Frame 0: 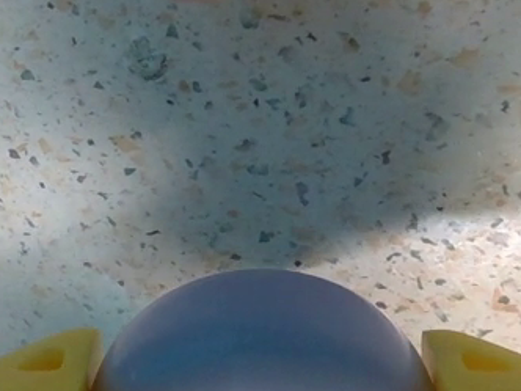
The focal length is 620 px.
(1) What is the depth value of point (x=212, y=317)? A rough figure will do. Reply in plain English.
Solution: Seen from the camera, point (x=212, y=317) lies at a depth of 81 millimetres.
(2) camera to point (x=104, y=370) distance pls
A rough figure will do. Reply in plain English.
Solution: In camera coordinates, point (x=104, y=370) has a depth of 84 millimetres.
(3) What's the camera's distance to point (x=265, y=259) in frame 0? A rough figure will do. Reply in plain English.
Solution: In camera coordinates, point (x=265, y=259) in frame 0 has a depth of 126 millimetres.
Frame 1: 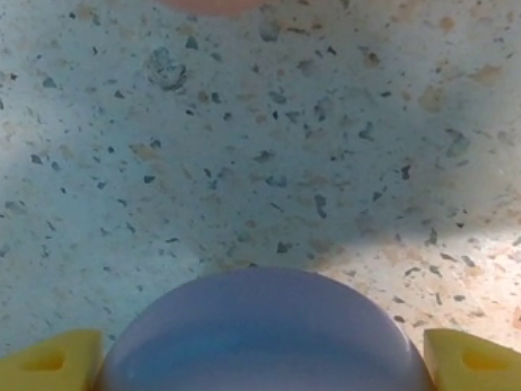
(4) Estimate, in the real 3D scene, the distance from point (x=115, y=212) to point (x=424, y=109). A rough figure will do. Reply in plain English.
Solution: Measured in 3D, the distance from point (x=115, y=212) to point (x=424, y=109) is 68 millimetres.
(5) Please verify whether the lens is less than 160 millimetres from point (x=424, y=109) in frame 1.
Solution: yes
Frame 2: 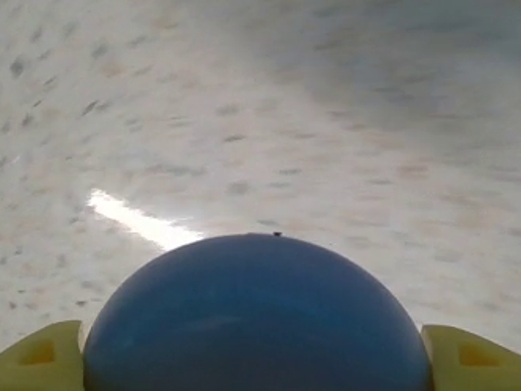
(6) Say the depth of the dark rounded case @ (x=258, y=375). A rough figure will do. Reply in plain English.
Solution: As far as I can tell, the dark rounded case @ (x=258, y=375) is 71 millimetres from the camera.
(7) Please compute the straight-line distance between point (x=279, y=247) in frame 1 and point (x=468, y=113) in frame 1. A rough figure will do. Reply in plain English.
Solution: From point (x=279, y=247) in frame 1 to point (x=468, y=113) in frame 1 it is 46 millimetres.
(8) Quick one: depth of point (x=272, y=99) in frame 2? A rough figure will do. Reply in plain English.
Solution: In camera coordinates, point (x=272, y=99) in frame 2 has a depth of 162 millimetres.
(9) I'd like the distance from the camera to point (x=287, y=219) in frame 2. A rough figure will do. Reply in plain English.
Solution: The camera is separated from point (x=287, y=219) in frame 2 by 172 millimetres.
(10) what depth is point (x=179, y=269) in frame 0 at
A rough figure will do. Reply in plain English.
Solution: The distance between the lens and point (x=179, y=269) in frame 0 is 133 millimetres.
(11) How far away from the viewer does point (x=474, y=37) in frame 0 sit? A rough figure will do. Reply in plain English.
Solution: In camera coordinates, point (x=474, y=37) in frame 0 has a depth of 90 millimetres.
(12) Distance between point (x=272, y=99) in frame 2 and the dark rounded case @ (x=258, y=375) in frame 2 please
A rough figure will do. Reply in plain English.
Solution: The real-world distance between point (x=272, y=99) in frame 2 and the dark rounded case @ (x=258, y=375) in frame 2 is approximately 102 millimetres.
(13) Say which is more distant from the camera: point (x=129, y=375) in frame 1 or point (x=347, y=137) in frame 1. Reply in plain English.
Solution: Out of point (x=129, y=375) in frame 1 and point (x=347, y=137) in frame 1, the one further from the camera is point (x=347, y=137) in frame 1.
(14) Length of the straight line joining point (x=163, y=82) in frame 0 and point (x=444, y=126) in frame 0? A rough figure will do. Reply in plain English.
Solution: The distance from point (x=163, y=82) in frame 0 to point (x=444, y=126) in frame 0 is 49 millimetres.
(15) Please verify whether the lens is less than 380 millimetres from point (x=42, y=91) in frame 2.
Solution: yes
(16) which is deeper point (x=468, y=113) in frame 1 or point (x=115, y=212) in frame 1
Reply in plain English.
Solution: Between point (x=468, y=113) in frame 1 and point (x=115, y=212) in frame 1, the more distant from the lens is point (x=115, y=212) in frame 1.
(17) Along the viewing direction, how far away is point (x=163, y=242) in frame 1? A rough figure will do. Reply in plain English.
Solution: The z-distance from the camera to point (x=163, y=242) in frame 1 is 131 millimetres.
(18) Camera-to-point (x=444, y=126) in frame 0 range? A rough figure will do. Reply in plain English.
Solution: The range from the camera to point (x=444, y=126) in frame 0 is 100 millimetres.
